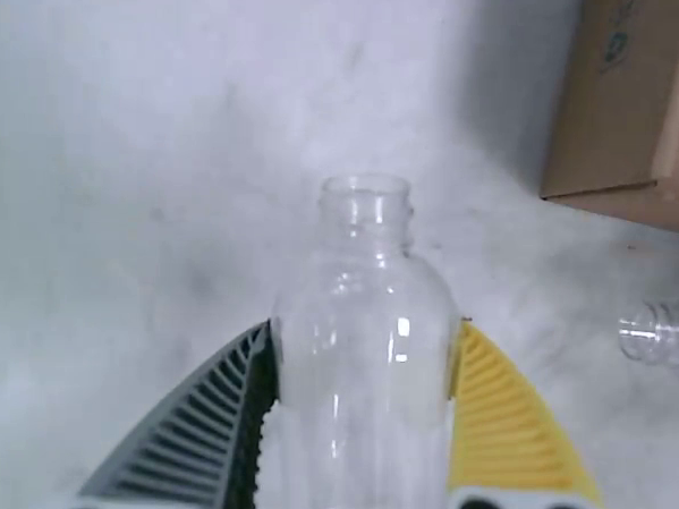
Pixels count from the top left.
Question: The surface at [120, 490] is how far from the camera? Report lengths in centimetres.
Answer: Around 8cm.

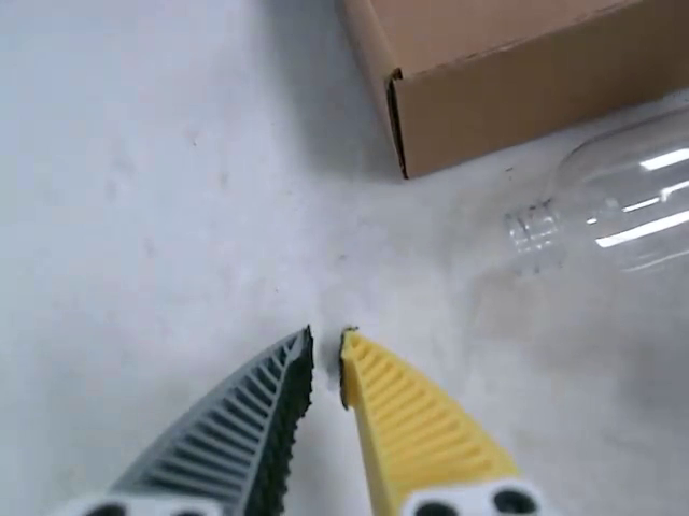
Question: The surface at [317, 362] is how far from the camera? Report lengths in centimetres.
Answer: Around 16cm.

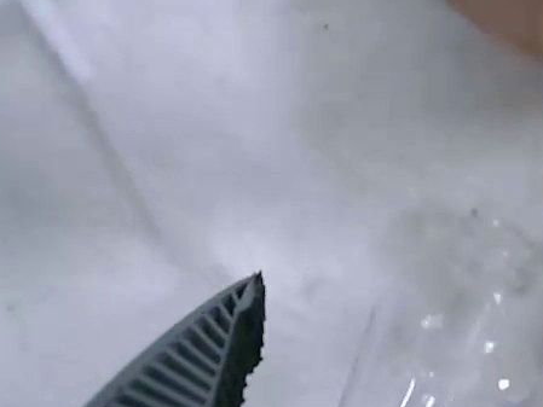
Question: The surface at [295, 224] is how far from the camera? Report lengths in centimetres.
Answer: Around 13cm.

